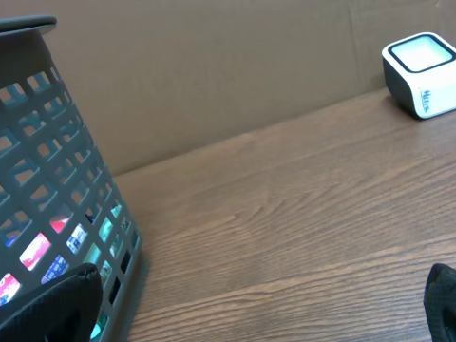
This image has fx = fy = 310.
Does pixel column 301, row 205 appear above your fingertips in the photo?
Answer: Yes
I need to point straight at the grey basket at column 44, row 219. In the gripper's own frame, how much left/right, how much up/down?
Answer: Left 163 mm and down 63 mm
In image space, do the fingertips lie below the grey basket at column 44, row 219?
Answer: Yes
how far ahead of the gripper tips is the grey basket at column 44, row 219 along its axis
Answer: 123 mm
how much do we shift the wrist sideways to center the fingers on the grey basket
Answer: Left 163 mm
